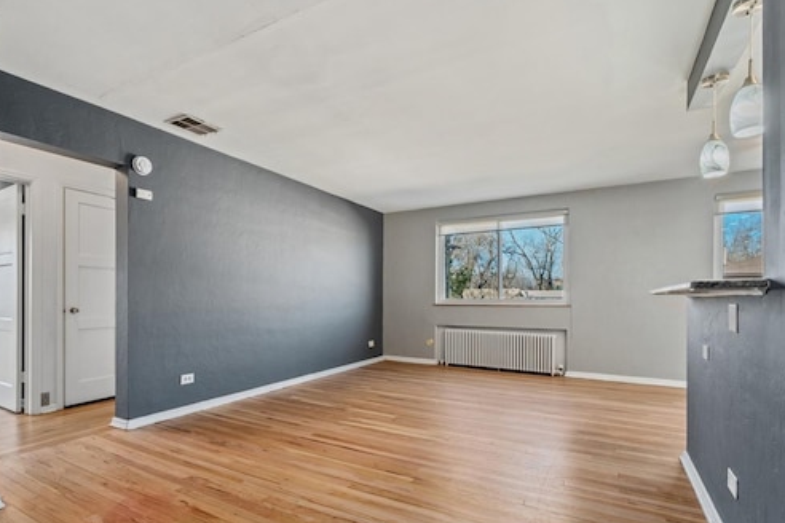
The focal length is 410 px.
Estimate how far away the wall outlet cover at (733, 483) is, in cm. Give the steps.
Edges: (731, 469), (733, 498)
Real size ≈ 12.9 cm
Size in the image = √((733 - 731)² + (498 - 469)²) = 29 px
Distance = focal length · real size / size in the image = 410 · 12.9 / 29 = 182.4 cm
